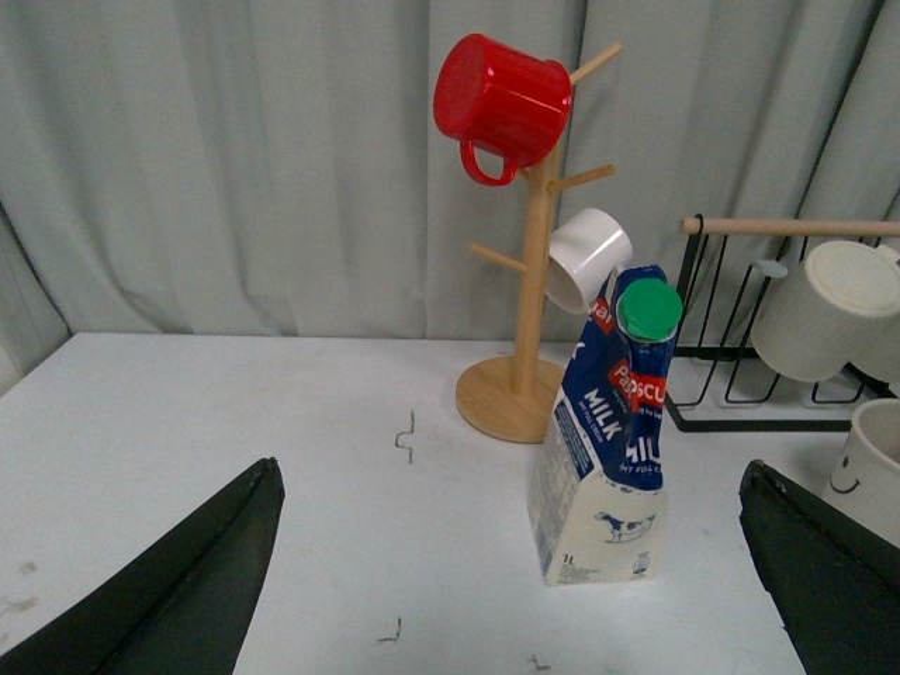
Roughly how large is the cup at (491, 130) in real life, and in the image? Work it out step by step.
Physical span ≈ 8.6 cm
Edges: (474, 179), (520, 50)
Span in pixels = sqrt((520 - 474)^2 + (179 - 50)^2) = 137 px
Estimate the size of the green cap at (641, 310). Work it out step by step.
Physical span ≈ 3.1 cm
Edges: (618, 310), (681, 310)
Span in pixels = 681 - 618 = 63 px
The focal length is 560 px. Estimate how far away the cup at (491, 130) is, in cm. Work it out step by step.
Depth = focal length * physical span / span in pixels = 560 * 8.6 / 137 = 35.2 cm
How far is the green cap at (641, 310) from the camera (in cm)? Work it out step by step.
Depth = focal length * physical span / span in pixels = 560 * 3.1 / 63 = 27.6 cm
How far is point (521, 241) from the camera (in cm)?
55.2
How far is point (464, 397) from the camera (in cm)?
52.9
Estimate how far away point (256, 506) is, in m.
0.09
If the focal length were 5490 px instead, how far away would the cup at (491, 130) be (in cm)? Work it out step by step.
Depth = focal length * physical span / span in pixels = 5490 * 8.6 / 137 = 344.6 cm
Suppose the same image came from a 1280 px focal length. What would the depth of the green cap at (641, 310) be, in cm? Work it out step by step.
Depth = focal length * physical span / span in pixels = 1280 * 3.1 / 63 = 63.0 cm
